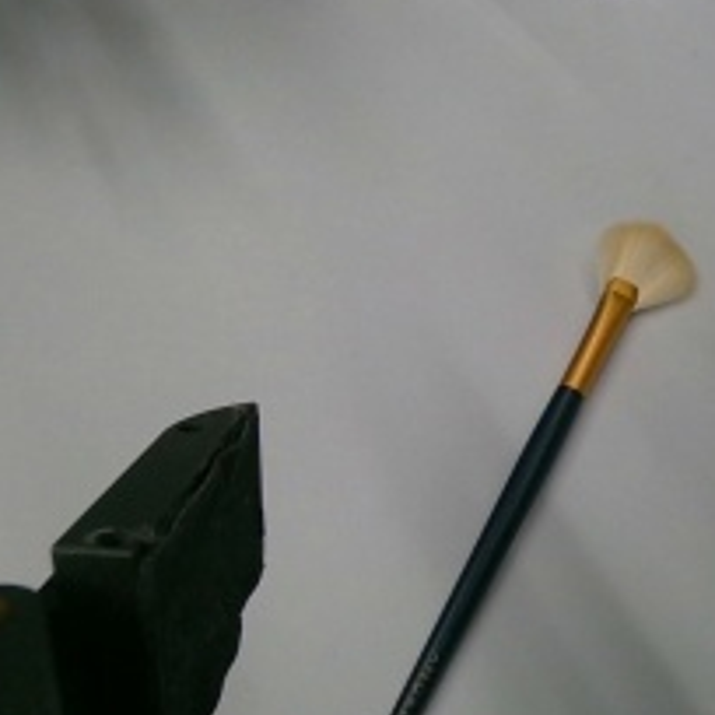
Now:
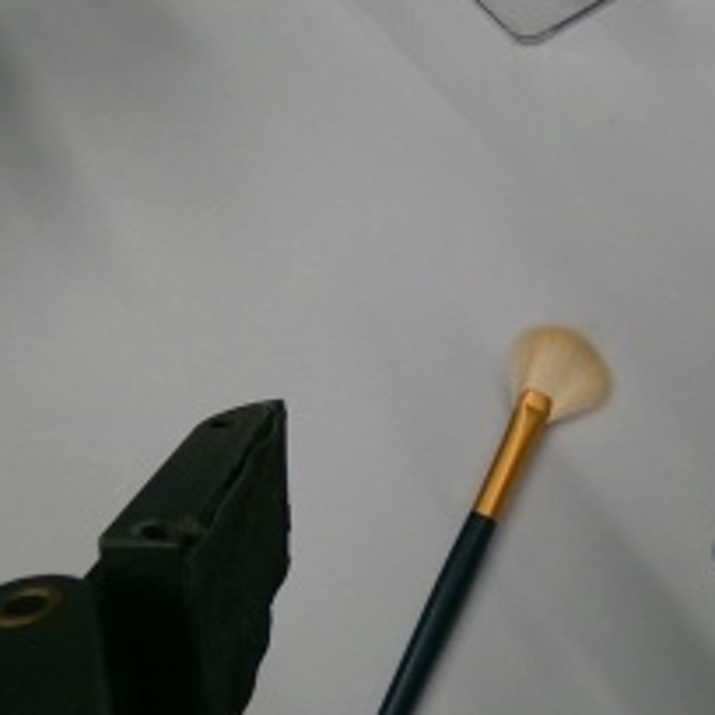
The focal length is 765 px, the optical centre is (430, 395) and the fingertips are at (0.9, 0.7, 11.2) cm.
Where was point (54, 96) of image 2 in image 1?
[186, 36]
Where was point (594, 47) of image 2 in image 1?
out of view
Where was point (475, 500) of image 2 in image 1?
[563, 376]
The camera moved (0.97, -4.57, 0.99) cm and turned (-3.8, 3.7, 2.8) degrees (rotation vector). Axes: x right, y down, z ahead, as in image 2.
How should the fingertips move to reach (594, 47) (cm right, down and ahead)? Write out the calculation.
Same point in image 1: out of view, so can't triangulate
Depth by eye ~ 24.7 cm
Right of the camera = (x - centre x) * depth / focal length = (594 - 430) * 24.7 / 765 = 5.3 cm
Down from the camera = (y - centre y) * depth / focal length = (47 - 395) * 24.7 / 765 = -11.2 cm
Offset = (right, down, depth) - fingertips = (5.3, -11.2, 24.7) - (0.9, 0.7, 11.2) = (4.4, -11.9, 13.5) cm
If I closed now, would that point be between the fingertips? no
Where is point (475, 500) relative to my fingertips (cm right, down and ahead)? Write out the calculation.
Same point in image 1: (563, 376)
Lens distortion: small
Corrected for the turn = (563, 376) rotated by (3.8, -3.7, -2.8) degrees = (511, 320)
Parallax in y = 320 - 500 = -180 px
Pixels from centre = 320 - 395 = -75 px
Depth = (focal length * move down - pixels from centre * move ahead) / parallax = (765 * (-4.57) - (-75) * 0.99) / (-180) = (-3496.05 - (-74.25)) / (-180) = -3421.8 / (-180) = 19.0 cm
Right of the camera = (x - centre x) * depth / focal length = (475 - 430) * 19.0 / 765 = 1.1 cm
Down from the camera = (y - centre y) * depth / focal length = (500 - 395) * 19.0 / 765 = 2.6 cm
Offset = (right, down, depth) - fingertips = (1.1, 2.6, 19.0) - (0.9, 0.7, 11.2) = (0.2, 1.9, 7.8) cm
If I closed now, would that point be between the fingertips? no
